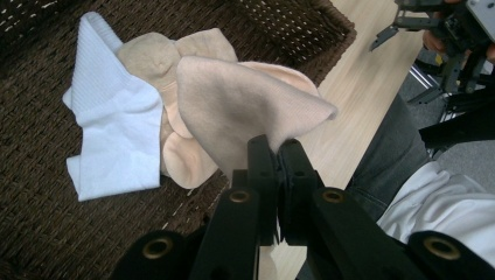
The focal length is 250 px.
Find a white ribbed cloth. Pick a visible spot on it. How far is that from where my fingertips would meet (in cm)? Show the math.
Where the fingertips would meet: at (269, 156), depth ≈ 11.4 cm
White ribbed cloth: at (112, 100), depth ≈ 26.7 cm
Forward = object depth - fingertip depth = 26.7 - 11.4 = 15.3 cm
Right of the fingertips ≈ -15.3 cm
Down from the fingertips ≈ -4.9 cm
Straight-line distance = √(forward² + right² + down²) = √(15.3² + (-15.3)² + (-4.9)²) = 22.2 cm
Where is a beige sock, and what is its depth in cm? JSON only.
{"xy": [239, 105], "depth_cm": 12.2}
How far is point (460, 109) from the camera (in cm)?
129.7
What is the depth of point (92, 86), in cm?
25.7
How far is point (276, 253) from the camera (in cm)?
33.8
